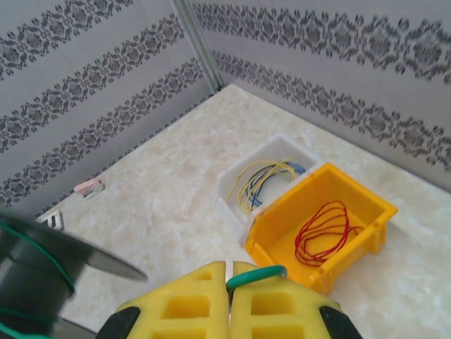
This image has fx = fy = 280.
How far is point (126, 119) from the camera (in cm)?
83.8
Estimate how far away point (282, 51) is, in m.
0.54
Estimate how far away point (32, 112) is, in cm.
70.5
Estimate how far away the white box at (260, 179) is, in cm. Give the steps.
Actual size ~ 17.6 cm
Opposite edges: (225, 216), (297, 143)
Size in pixels = sqrt((297 - 225)**2 + (216 - 143)**2) = 103 px
Distance from the camera = focal length * actual size / size in pixels = 280 * 17.6 / 103 = 47.8 cm
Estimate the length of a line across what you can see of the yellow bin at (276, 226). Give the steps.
Actual size ~ 13.6 cm
Opposite edges: (275, 201), (359, 258)
Size in pixels = sqrt((359 - 275)**2 + (258 - 201)**2) = 102 px
